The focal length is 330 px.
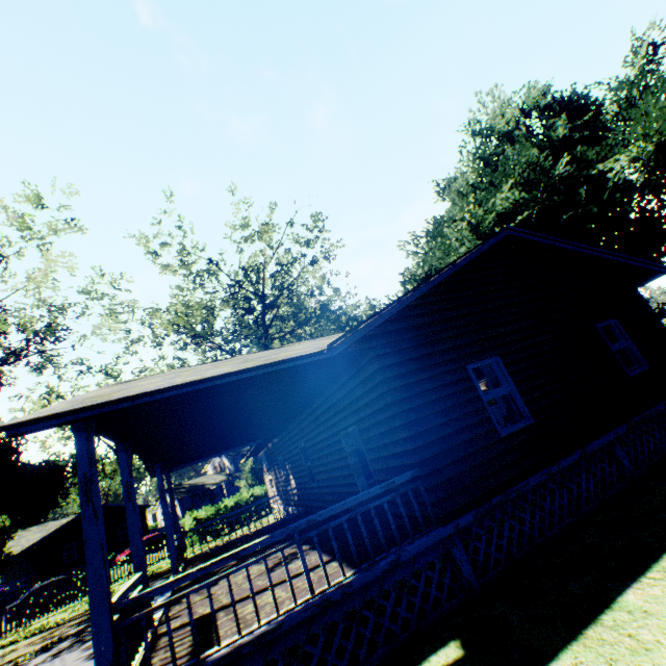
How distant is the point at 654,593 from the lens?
4.07 metres

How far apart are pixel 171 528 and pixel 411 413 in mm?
9118

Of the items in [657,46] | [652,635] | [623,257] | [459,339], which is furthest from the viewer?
[657,46]

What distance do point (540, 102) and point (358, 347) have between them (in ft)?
107

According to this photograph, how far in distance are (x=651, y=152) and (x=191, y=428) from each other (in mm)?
32639

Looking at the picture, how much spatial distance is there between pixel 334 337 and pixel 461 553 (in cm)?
625

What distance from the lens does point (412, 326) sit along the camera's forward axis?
7.37 metres

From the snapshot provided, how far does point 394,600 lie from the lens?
6223 millimetres

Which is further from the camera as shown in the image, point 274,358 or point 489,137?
point 489,137

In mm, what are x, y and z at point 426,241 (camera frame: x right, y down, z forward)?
(10855, -10613, 38812)

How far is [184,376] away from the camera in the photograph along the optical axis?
249 inches

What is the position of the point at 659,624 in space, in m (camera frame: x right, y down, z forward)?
(3.55, 3.17, 3.62)

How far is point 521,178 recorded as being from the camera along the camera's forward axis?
85.7ft

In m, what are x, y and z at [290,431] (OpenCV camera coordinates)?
(-1.79, 4.17, 14.12)

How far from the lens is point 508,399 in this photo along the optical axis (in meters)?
15.9

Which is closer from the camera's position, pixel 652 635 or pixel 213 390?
pixel 652 635

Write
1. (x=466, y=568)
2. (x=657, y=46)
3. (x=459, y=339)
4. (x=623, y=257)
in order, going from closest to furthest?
1. (x=466, y=568)
2. (x=459, y=339)
3. (x=623, y=257)
4. (x=657, y=46)

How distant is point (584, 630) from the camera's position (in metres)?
3.93

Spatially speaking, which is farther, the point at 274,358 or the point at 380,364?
the point at 380,364

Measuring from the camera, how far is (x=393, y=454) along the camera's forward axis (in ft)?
22.1

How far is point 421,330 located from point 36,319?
22.0 meters

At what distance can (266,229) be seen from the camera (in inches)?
1073

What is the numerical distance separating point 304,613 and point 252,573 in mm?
3824
